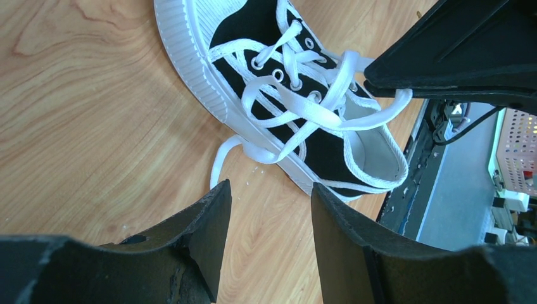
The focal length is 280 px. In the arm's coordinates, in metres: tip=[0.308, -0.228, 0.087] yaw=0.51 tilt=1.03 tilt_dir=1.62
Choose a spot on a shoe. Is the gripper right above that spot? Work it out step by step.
Shoe: at (284, 93)
Where the gripper would land: (208, 174)
Gap right in the picture ≈ 0.012 m
Gap up in the picture ≈ 0.053 m
Picture right, in the arm's axes = (cos(yaw), sin(yaw)) = (cos(0.51), sin(0.51)) = (0.873, 0.488)
Picture up, in the arm's axes = (-sin(yaw), cos(yaw)) = (-0.488, 0.873)
Move = gap right × picture right + gap up × picture up = 0.012 × (0.873, 0.488) + 0.053 × (-0.488, 0.873) = (-0.015, 0.052) m
Target = tip + move = (0.308, -0.228) + (-0.015, 0.052) = (0.293, -0.176) m
Length of the move = √((-0.015)² + 0.052²) = 0.054 m
Lined up (within 0.02 m)? 0.054 ≥ 0.02, so no
